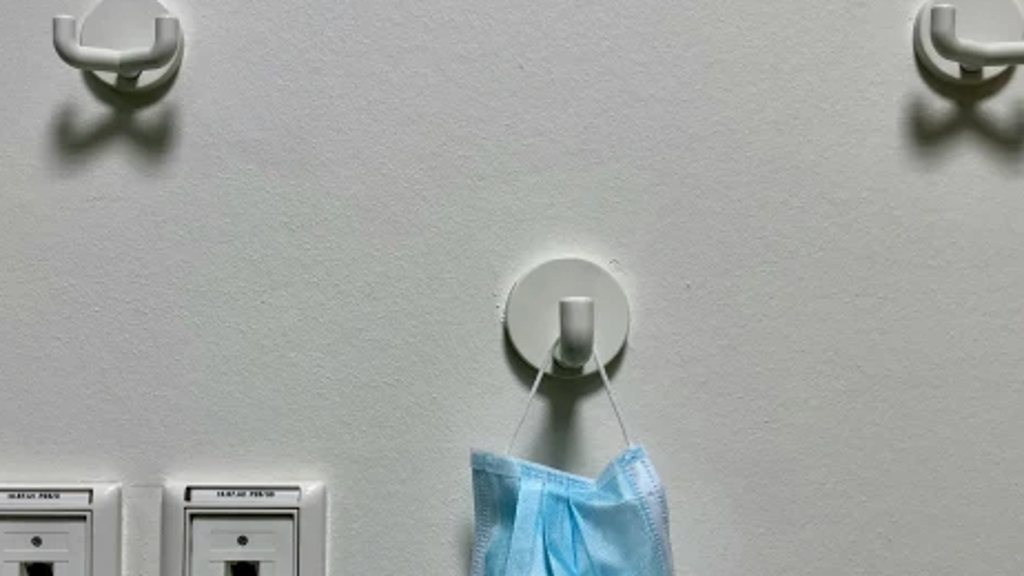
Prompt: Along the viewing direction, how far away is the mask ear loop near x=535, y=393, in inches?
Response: 26.6 inches

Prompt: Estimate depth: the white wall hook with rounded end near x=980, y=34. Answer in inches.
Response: 26.2 inches

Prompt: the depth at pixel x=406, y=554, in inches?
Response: 26.6 inches

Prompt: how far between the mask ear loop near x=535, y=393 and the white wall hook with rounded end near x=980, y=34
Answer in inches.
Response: 11.0 inches

